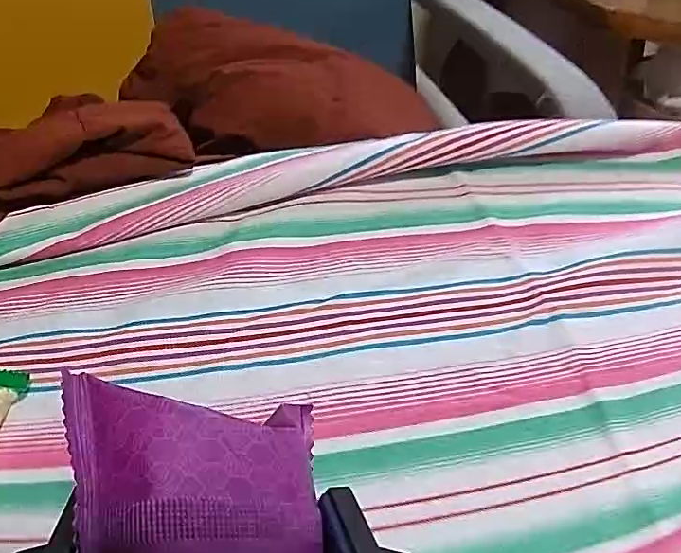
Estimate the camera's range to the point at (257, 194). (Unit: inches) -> about 11.9in
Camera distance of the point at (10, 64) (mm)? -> about 710mm
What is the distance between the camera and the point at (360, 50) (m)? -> about 0.808m
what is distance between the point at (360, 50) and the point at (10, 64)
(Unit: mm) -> about 507mm
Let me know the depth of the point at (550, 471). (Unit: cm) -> about 19.5cm
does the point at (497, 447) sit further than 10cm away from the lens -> yes
